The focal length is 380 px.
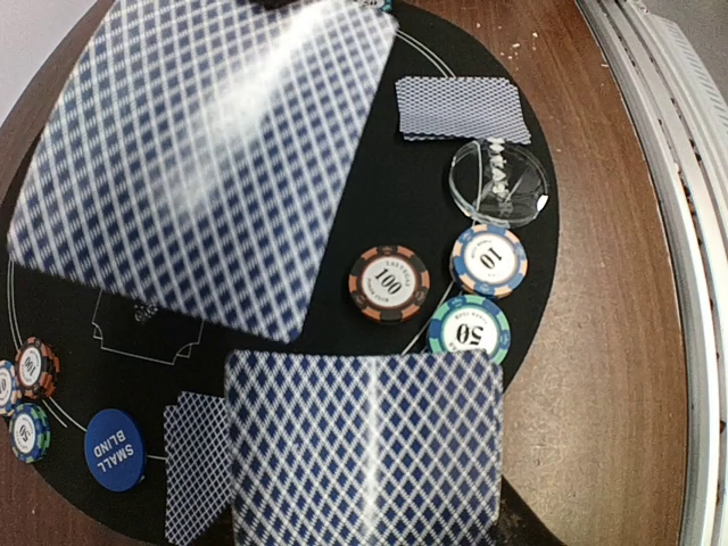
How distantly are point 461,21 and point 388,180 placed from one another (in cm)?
20.0

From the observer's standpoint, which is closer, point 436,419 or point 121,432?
point 436,419

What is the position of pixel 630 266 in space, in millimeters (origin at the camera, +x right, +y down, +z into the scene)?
(156, -11, 197)

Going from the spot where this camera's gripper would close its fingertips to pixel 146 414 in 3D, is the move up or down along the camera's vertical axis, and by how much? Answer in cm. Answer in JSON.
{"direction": "down", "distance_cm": 2.0}

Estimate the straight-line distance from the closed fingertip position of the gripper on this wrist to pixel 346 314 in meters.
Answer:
0.11

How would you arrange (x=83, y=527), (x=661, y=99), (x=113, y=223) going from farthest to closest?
(x=661, y=99)
(x=83, y=527)
(x=113, y=223)

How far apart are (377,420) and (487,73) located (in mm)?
277

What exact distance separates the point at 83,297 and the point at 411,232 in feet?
0.72

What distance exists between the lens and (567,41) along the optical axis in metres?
0.27

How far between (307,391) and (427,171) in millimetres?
187

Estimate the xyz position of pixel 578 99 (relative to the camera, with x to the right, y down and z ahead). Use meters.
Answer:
(0.159, -0.144, 0.245)

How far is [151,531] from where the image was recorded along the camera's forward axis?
0.514 ft

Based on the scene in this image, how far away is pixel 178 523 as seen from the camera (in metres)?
0.15

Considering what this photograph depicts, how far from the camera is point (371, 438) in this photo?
0.06 m

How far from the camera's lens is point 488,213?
20.5 centimetres

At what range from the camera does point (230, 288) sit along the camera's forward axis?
62 millimetres

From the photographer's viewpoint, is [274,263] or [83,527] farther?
[83,527]

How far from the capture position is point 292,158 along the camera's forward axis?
0.221 feet

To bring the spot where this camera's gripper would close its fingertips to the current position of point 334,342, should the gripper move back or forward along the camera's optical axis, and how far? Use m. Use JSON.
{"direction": "forward", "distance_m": 0.097}

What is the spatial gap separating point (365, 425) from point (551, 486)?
155mm

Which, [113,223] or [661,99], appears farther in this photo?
[661,99]

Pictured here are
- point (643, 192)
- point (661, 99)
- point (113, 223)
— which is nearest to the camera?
point (113, 223)

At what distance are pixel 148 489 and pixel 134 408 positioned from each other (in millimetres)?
47

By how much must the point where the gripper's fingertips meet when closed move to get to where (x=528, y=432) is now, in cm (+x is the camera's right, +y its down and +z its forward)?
(7.6, 2.1, 7.8)

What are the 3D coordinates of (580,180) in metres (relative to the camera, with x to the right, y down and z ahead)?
(0.135, -0.068, 0.219)

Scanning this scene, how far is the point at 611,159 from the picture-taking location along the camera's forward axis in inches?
8.82

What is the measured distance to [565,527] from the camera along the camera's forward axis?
152mm
